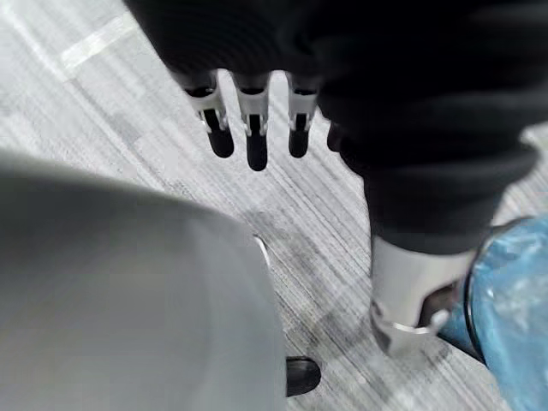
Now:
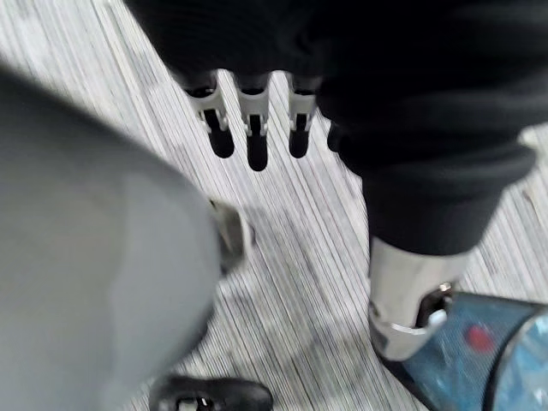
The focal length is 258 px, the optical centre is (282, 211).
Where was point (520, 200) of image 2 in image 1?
hidden
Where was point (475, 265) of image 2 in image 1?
hidden
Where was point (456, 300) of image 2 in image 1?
hidden
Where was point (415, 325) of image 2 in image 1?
on the gripper
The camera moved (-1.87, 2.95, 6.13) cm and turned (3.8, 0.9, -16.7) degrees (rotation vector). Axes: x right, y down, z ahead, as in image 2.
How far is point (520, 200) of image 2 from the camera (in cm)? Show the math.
Same point in image 1: hidden, so can't triangulate
Estimated depth: about 54.7 cm
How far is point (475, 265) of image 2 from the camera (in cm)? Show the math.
Same point in image 1: hidden, so can't triangulate
Estimated depth: about 51.0 cm
